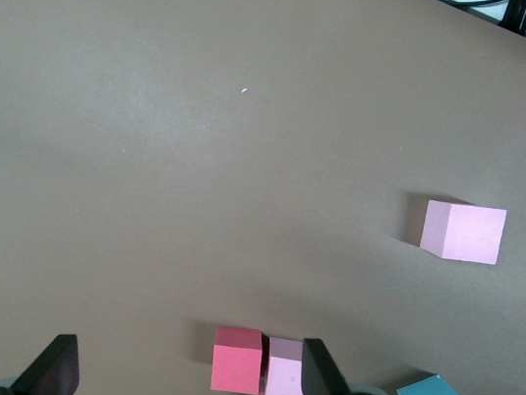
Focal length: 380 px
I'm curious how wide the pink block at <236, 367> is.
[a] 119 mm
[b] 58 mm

b

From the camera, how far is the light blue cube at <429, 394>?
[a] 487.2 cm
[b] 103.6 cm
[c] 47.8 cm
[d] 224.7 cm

c

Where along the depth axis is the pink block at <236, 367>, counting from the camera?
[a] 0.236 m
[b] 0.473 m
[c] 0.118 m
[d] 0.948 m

b

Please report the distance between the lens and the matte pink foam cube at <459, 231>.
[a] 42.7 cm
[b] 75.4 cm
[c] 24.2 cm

a

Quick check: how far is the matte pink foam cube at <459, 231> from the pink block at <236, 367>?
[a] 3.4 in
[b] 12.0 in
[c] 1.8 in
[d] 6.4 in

b

